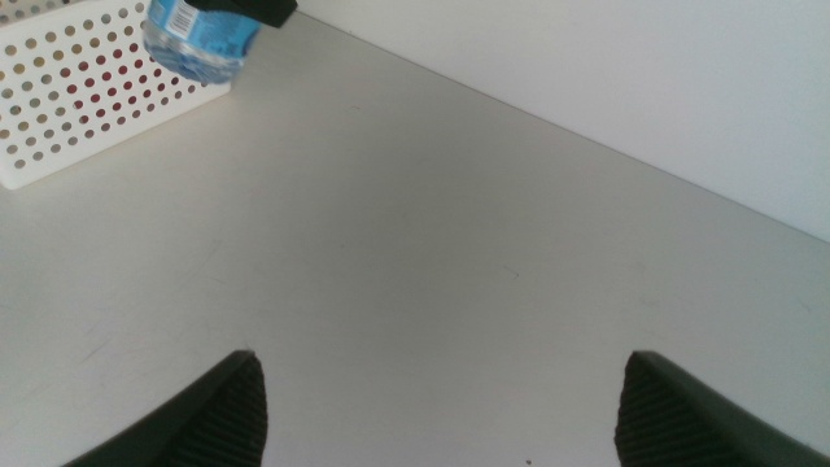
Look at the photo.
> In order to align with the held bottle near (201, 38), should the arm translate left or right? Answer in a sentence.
Compared with the jaws, the held bottle near (201, 38) is off to the left.
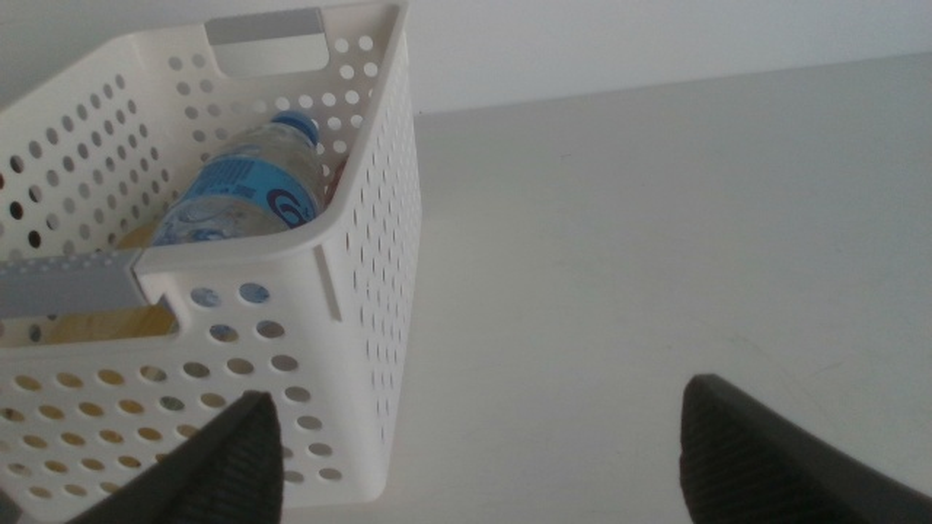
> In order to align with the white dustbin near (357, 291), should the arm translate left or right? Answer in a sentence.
Compared with the jaws, the white dustbin near (357, 291) is off to the left.
